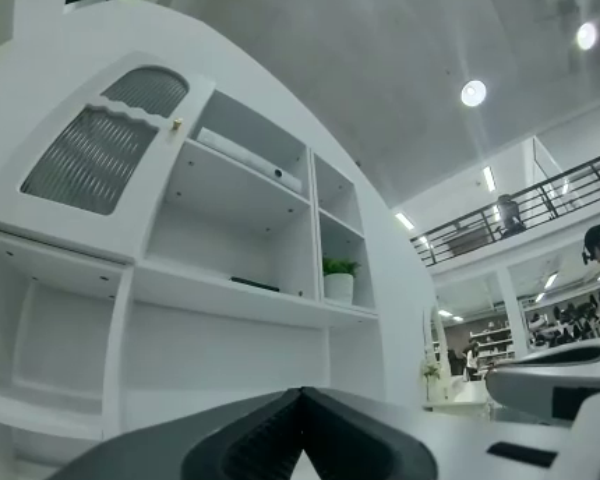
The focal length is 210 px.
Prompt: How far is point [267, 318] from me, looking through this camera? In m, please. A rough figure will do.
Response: 0.59 metres

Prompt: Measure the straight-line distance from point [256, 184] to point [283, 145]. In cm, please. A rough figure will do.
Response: 32 centimetres

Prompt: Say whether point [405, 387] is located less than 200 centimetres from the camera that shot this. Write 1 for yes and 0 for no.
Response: 1

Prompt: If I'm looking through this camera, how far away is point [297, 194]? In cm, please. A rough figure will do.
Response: 63 centimetres

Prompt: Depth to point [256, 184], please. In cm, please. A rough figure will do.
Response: 57 centimetres

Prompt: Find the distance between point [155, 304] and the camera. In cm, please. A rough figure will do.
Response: 44 centimetres

